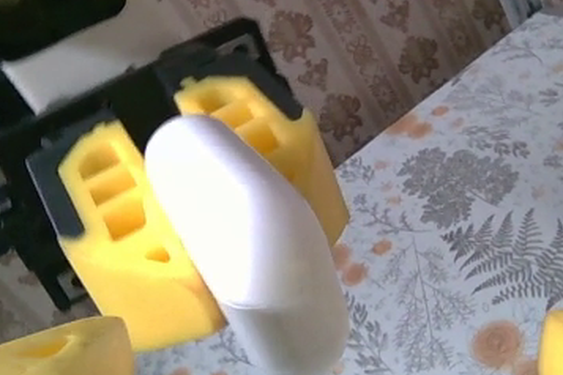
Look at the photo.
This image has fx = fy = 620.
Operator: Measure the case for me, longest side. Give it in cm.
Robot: 5.8 cm
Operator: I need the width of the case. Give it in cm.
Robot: 2.3 cm
